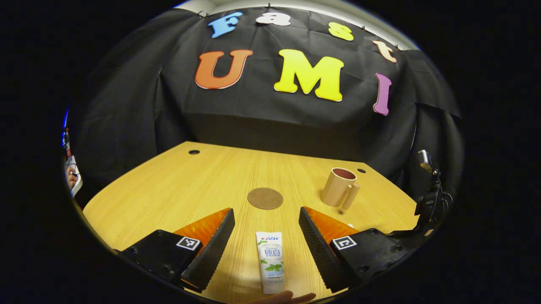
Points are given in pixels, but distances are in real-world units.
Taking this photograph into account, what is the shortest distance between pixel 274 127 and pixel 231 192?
0.417 m

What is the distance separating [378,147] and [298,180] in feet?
2.098

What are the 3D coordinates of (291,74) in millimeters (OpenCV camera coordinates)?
(116, -445, 539)

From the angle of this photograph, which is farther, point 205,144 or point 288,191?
point 205,144

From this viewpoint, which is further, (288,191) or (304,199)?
(288,191)

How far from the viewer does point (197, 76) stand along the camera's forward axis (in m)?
0.525

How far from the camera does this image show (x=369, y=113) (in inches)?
22.48

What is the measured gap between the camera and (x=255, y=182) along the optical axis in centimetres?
40.5

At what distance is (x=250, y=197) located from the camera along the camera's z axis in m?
0.328

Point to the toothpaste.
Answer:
(270, 261)

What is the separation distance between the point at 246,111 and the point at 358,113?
0.589 meters

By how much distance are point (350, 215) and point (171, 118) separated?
0.895m

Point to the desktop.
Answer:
(177, 185)

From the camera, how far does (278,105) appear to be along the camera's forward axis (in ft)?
1.960

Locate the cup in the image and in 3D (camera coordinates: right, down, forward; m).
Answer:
[339, 188], at (0.176, 0.093, 0.289)

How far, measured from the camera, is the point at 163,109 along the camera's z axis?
528 millimetres

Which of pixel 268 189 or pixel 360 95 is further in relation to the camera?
pixel 360 95

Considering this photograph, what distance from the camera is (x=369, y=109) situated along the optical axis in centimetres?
56.2

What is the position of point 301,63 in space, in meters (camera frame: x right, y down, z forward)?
(0.170, -0.519, 0.509)

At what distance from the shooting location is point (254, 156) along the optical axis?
0.628 meters
